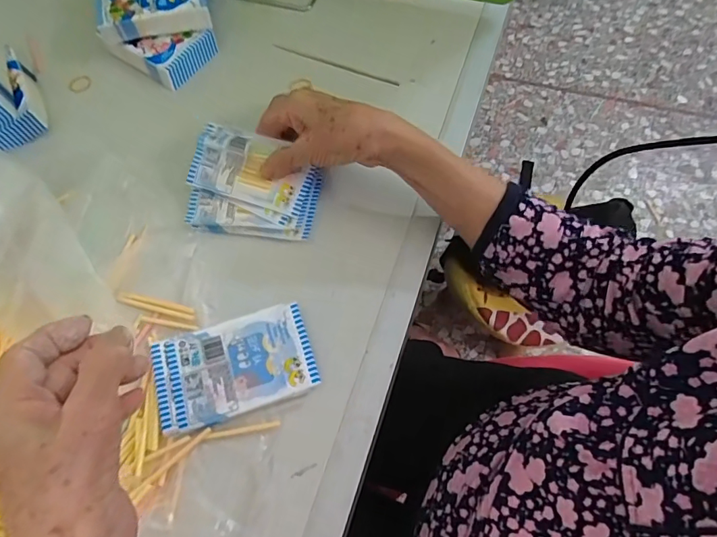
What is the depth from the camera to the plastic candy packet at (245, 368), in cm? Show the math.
Opposite edges: (155, 394), (312, 347)
Real size parallel to the image plane ≈ 12.3 cm
Size in pixels = √((312 - 155)² + (394 - 347)²) = 164 px
Focal length ≈ 470 px
Distance from the camera = focal length · real size / size in pixels = 470 · 12.3 / 164 = 35.2 cm
